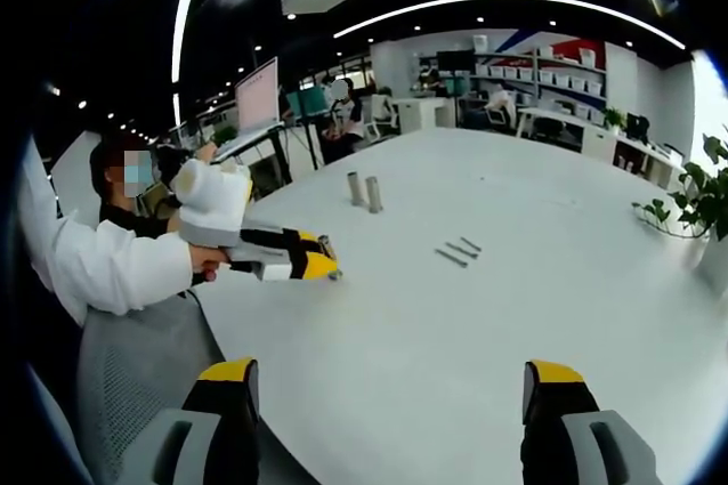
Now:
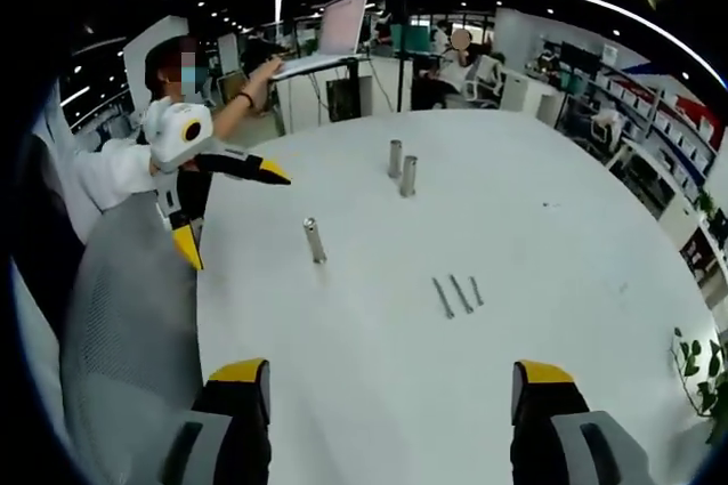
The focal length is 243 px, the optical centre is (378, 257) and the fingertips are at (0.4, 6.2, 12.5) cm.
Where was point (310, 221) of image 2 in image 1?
[323, 239]
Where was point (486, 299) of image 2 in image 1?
[481, 246]
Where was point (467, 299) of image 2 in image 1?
[468, 251]
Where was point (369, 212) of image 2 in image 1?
[355, 232]
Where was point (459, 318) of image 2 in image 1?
[471, 265]
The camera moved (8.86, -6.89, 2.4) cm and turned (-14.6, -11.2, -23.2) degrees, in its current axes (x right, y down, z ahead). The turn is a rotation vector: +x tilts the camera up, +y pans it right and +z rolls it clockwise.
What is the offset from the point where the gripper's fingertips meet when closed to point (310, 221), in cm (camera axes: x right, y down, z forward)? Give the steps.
Same point in image 1: (323, 239)
Lens distortion: small
With the camera's turn undone = (323, 239) rotated by (14.6, 11.2, 23.2) degrees = (393, 165)
Disparity in x = 393 - 310 = 83 px
Pixels from centre = 393 - 378 = 15 px
Depth = (focal length * move right - pixels from centre * move ahead) / disparity = (243 * 8.86 - 15 * 2.4) / 83 = (2152.98 - 36) / 83 = 2116.98 / 83 = 25.5 cm
Right of the camera ~ -7.3 cm
Down from the camera ~ -3.8 cm
From the fingertips = (right, down, depth) - fingertips = (-7.3, -3.8, 25.5) - (0.4, 6.2, 12.5) = (-7.7, -10.0, 13.0) cm
If I closed now, would that point be between the fingertips? no
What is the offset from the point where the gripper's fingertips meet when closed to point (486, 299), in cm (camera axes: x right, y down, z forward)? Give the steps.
Same point in image 1: (481, 246)
Lens distortion: small
With the camera's turn undone = (481, 246) rotated by (14.6, 11.2, 23.2) degrees = (554, 237)
Disparity in x = 554 - 486 = 68 px
Pixels from centre = 554 - 378 = 176 px
Depth = (focal length * move right - pixels from centre * move ahead) / disparity = (243 * 8.86 - 176 * 2.4) / 68 = (2152.98 - 422.4) / 68 = 1730.58 / 68 = 25.4 cm
Right of the camera ~ 12.2 cm
Down from the camera ~ 4.8 cm
From the fingertips = (right, down, depth) - fingertips = (12.2, 4.8, 25.4) - (0.4, 6.2, 12.5) = (11.8, -1.4, 12.9) cm
If I closed now, would that point be between the fingertips? no
